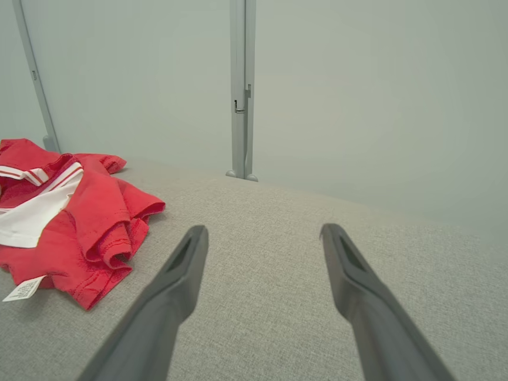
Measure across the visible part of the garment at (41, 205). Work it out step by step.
Physical size ≈ 16.1 cm
Endpoints: (3, 267), (74, 154)
Size in pixels = √((74 − 3)² + (267 − 154)²) = 133 px
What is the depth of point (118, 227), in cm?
29.4
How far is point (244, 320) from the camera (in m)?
0.242
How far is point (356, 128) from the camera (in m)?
0.676
